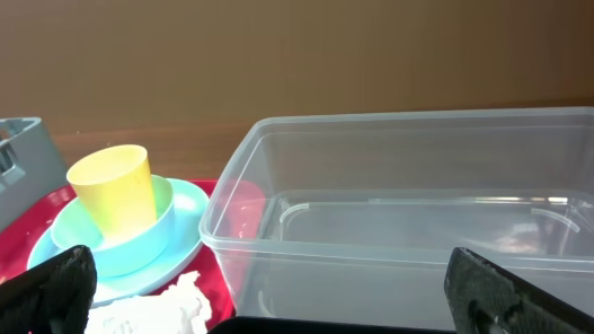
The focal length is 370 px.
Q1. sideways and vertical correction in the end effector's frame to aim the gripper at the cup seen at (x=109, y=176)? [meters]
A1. 0.158m to the left, 0.118m down

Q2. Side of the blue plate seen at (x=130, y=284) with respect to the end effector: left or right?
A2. left

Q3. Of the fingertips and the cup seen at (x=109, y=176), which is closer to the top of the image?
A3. the cup seen at (x=109, y=176)

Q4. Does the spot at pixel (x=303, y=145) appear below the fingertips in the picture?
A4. no

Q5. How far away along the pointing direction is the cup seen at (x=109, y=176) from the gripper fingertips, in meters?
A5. approximately 0.232m

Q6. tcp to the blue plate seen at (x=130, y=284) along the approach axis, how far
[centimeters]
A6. approximately 16.3cm

